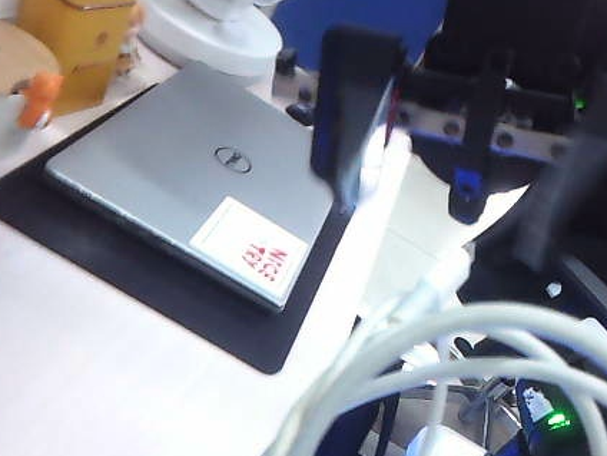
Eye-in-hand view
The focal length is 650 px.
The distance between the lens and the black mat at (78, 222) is 21.1 in.
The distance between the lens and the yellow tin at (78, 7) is 22.6 in.
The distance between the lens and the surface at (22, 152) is 22.4 in.
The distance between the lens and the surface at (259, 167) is 27.7 in.
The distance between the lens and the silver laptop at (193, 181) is 24.7 in.
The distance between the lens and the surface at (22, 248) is 19.3 in.
